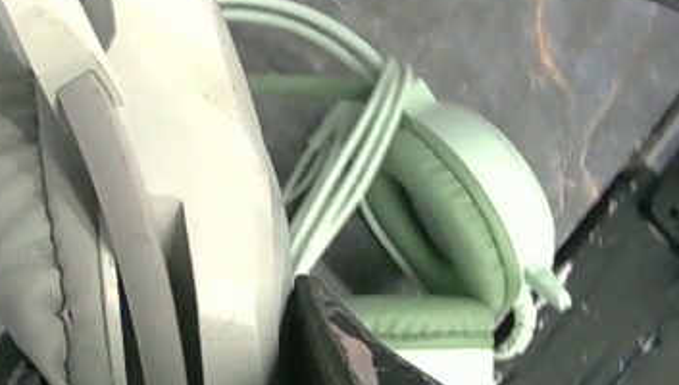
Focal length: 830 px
Query: Check whether the distance from the camera to the surface at (354, 18) is below 200 millimeters. (yes/no)
Result: no
Query: From the camera's point of view, is the surface at (33, 154) or the surface at (629, 237) farther away? Answer in a sentence.
Result: The surface at (629, 237) lies farther out.
Query: Pick the nearer of the surface at (364, 307) and the surface at (606, 364). Answer in a sentence.
Result: I'd say the surface at (364, 307).
Query: Say the depth of the surface at (543, 101). Tell me briefly.
Result: Estimated at 485 millimeters.
Query: Give me the depth of the surface at (647, 241). Answer in a sentence.
Result: That's 492 millimeters.
